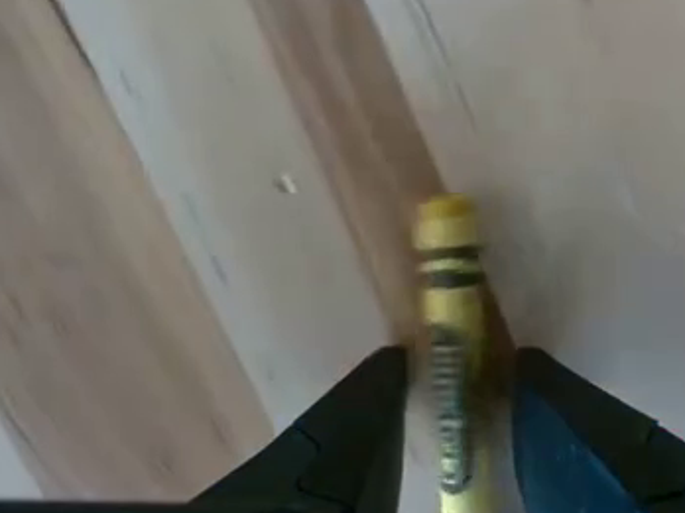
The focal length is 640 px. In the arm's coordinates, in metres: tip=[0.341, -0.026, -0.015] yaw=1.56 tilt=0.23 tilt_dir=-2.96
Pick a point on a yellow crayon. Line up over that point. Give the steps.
Yellow crayon: pixel (449, 409)
Spot straight below the gripper: (462, 379)
Gap right in the image ≈ -0.002 m
Gap up in the image ≈ -0.002 m
Image right, in the arm's axes = (cos(yaw), sin(yaw)) = (cos(1.56), sin(1.56)) = (0.011, 1.000)
Image up, in the arm's axes = (-sin(yaw), cos(yaw)) = (-1.000, 0.011)
Move = gap right × image right + gap up × image up = -0.002 × (0.011, 1.000) + (-0.002) × (-1.000, 0.011) = (0.002, -0.002) m
Goal = tip + move = (0.341, -0.026) + (0.002, -0.002) = (0.343, -0.028) m
Length of the move = √(0.002² + (-0.002)²) = 0.003 m
Lined up before the move (within 0.02 m)? 0.003 < 0.02, so yes
